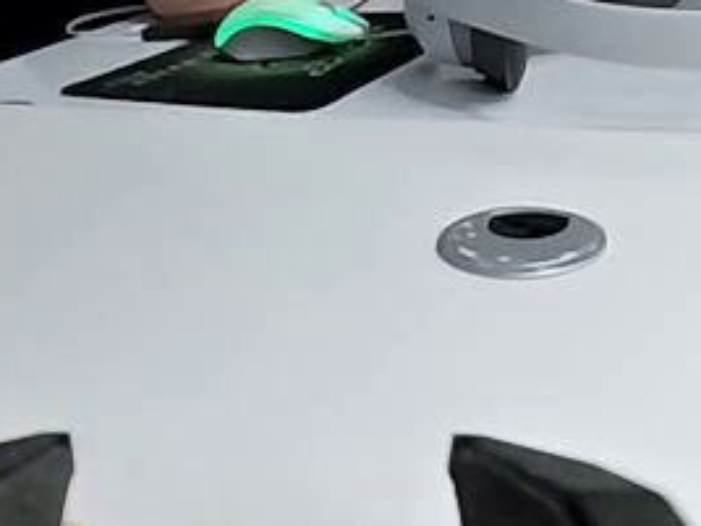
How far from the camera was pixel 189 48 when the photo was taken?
74.4 centimetres

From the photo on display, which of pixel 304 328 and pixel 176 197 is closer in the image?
pixel 304 328

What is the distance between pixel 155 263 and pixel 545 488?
271 mm

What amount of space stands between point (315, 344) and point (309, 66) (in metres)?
0.408

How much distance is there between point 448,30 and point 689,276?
11.25 inches

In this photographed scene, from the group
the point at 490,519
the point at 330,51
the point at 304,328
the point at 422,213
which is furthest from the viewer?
the point at 330,51

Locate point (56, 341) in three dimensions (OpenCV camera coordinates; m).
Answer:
(-0.105, 0.026, 0.273)

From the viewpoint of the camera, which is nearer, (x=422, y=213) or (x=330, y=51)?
(x=422, y=213)

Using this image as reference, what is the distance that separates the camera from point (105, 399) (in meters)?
0.237

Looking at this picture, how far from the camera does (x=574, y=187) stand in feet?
1.179

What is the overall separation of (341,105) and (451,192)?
0.182 meters

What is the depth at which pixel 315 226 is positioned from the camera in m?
0.349

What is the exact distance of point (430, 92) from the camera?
53.5 cm

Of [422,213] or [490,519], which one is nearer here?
[490,519]

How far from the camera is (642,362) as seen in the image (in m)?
0.238

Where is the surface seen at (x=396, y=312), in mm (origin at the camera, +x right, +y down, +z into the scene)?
(15, 17, 274)

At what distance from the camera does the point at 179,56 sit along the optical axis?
28.06 inches

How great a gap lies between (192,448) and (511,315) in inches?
4.51

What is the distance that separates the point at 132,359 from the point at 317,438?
80 millimetres

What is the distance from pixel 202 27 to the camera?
0.799 metres

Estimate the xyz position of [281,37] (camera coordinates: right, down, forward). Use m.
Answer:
(-0.057, -0.170, 0.664)

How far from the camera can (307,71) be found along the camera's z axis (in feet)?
2.018

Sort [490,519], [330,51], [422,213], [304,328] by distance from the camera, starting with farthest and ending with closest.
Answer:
[330,51]
[422,213]
[304,328]
[490,519]
